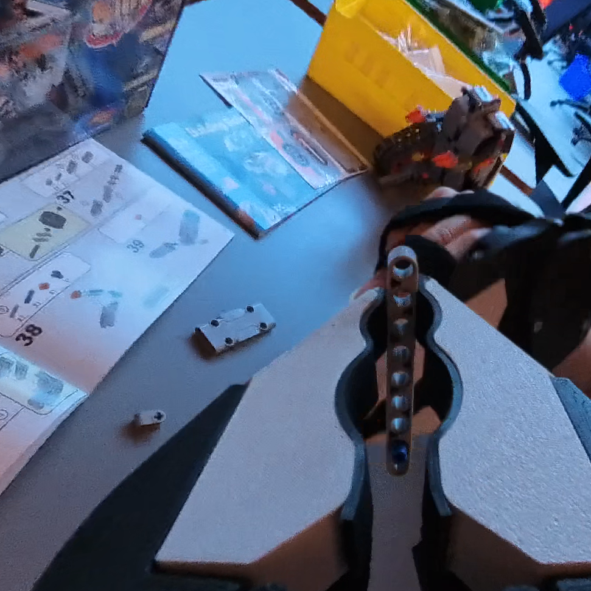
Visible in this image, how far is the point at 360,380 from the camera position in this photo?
99mm

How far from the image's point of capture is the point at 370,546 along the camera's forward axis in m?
0.299

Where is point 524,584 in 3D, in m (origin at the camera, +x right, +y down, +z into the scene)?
(0.029, 0.037, 0.055)

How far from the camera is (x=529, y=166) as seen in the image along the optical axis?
3.149 ft

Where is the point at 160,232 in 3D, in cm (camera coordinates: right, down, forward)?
(-9.2, -4.4, 40.1)

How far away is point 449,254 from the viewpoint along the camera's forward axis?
0.192 meters

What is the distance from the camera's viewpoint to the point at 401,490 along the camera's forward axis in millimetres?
346

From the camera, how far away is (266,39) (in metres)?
0.686

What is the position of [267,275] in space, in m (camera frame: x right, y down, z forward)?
(-0.017, -0.014, 0.424)

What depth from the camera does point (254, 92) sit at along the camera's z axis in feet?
1.925

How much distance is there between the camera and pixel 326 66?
65.9 cm

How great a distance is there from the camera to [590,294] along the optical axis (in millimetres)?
212
